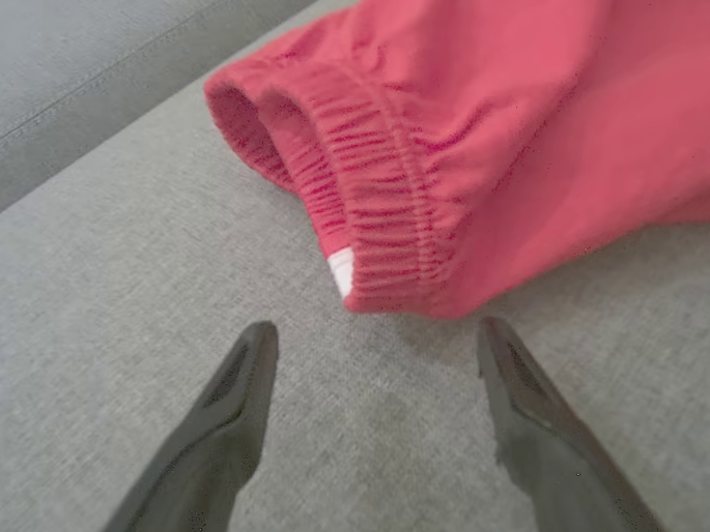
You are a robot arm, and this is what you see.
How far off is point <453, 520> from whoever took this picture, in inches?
3.9 inches.

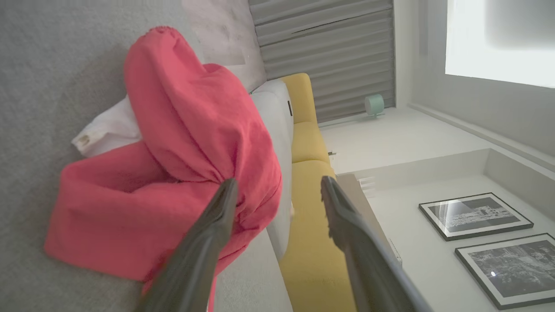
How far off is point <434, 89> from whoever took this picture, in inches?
115.0 inches.

